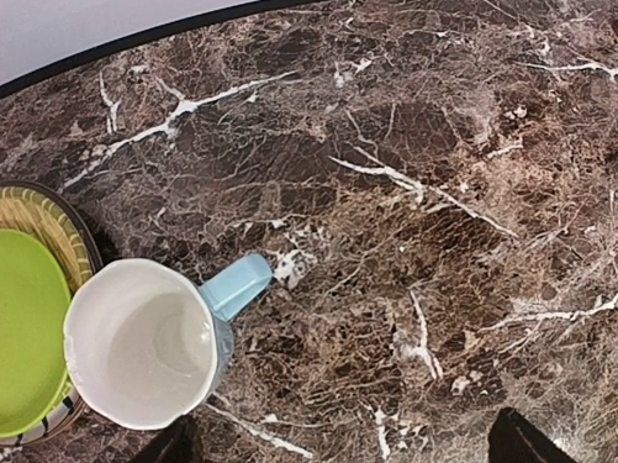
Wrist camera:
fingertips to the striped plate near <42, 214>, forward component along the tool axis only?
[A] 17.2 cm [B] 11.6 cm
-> A
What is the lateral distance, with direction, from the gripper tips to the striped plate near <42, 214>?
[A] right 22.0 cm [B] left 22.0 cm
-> B
